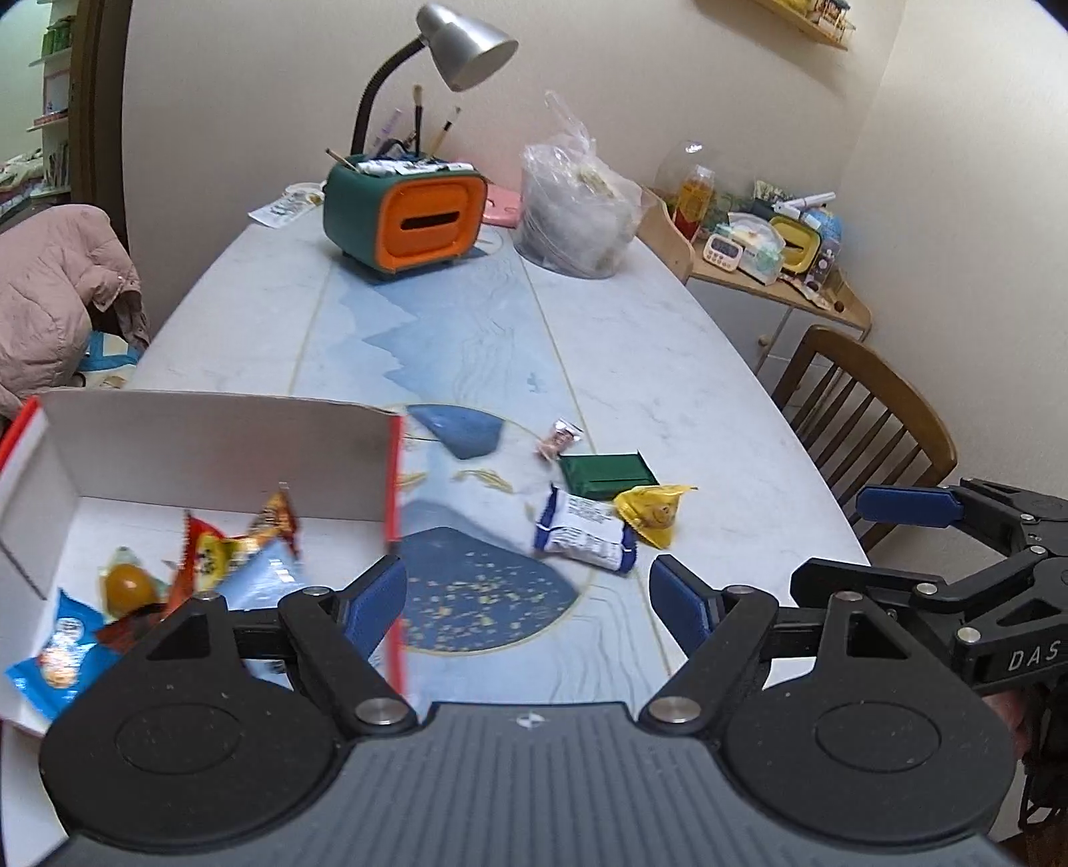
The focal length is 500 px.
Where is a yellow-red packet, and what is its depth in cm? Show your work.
Pixel: (647, 507)
Edge pixels: (623, 491), (674, 516)
Apparent size = √((674 - 623)² + (516 - 491)²) = 57 px
Real size ≈ 4.7 cm
Depth = focal length × real size / apparent size = 500 × 4.7 / 57 = 41.2 cm
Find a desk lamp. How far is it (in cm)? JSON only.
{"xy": [468, 49], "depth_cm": 58.6}
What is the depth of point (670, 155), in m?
0.96
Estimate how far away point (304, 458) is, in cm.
30.4
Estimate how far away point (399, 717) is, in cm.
5.6
